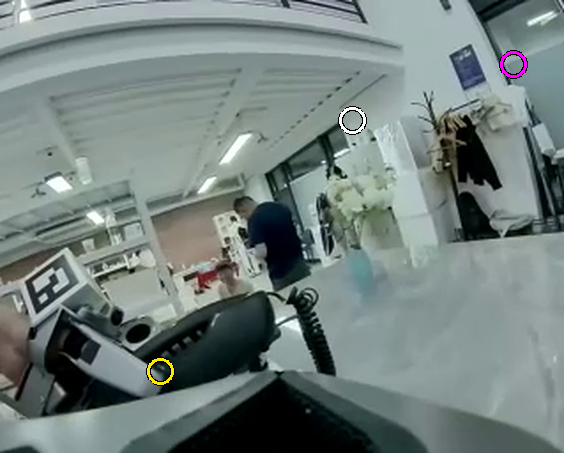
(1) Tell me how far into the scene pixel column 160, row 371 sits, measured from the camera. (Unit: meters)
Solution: About 0.18 m
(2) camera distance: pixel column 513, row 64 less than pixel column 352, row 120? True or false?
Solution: True
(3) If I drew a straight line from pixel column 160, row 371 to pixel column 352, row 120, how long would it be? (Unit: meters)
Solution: About 3.93 m
